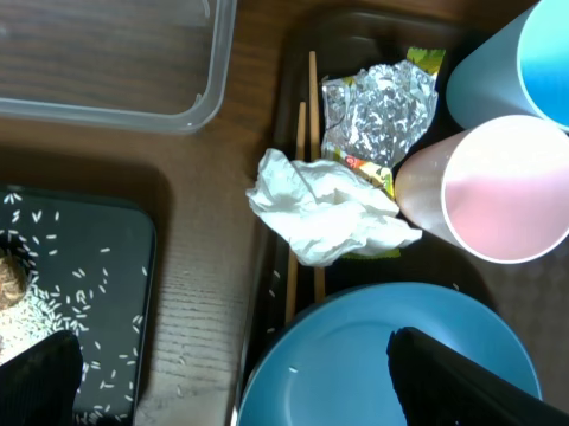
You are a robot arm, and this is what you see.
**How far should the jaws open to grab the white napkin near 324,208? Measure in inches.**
2.5

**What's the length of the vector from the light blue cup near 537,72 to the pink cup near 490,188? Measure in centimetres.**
8.5

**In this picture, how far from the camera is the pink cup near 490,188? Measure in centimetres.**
24.4

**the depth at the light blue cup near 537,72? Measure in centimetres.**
25.0

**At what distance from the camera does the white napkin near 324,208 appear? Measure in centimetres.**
24.5

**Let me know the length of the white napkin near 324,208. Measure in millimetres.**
97

